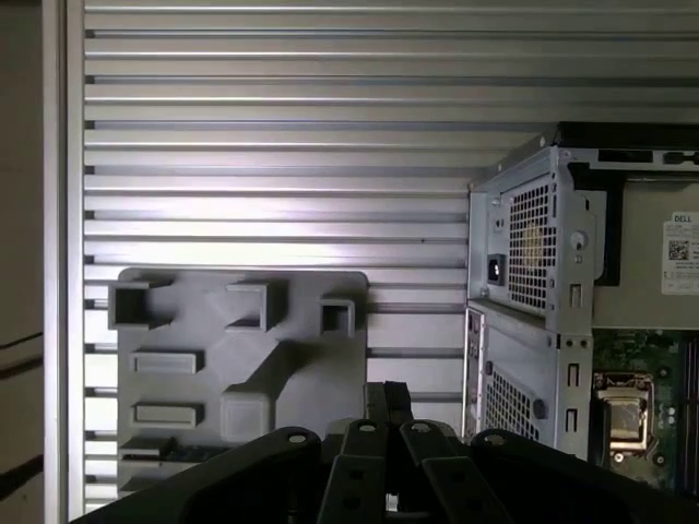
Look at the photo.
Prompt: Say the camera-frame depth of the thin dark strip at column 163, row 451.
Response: Roughly 360 millimeters from the viewpoint.

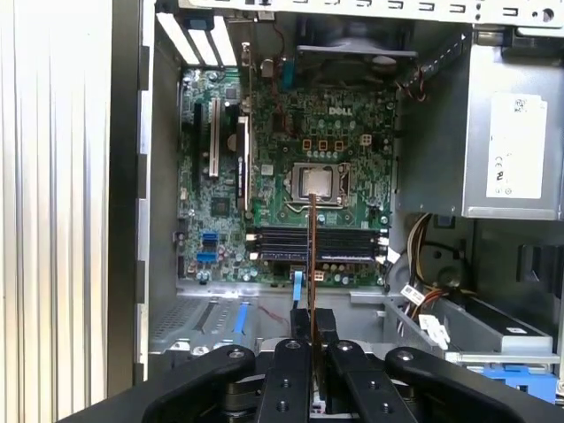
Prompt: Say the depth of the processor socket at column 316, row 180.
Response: Roughly 401 millimeters from the viewpoint.

